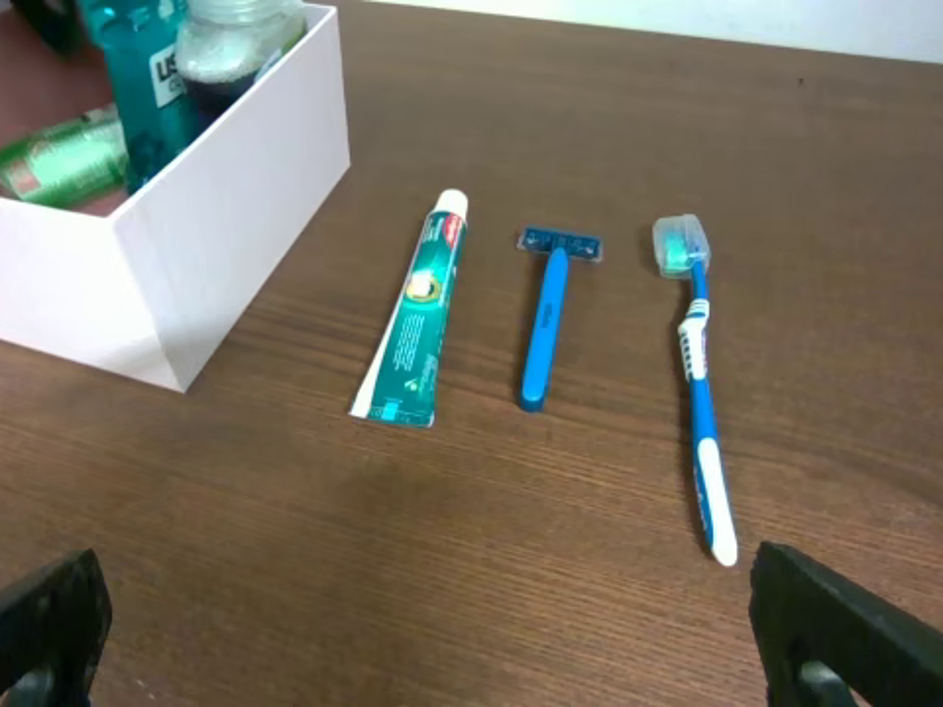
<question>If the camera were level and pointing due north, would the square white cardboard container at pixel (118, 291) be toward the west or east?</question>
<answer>West.</answer>
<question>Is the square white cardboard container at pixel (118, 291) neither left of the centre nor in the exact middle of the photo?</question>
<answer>No.</answer>
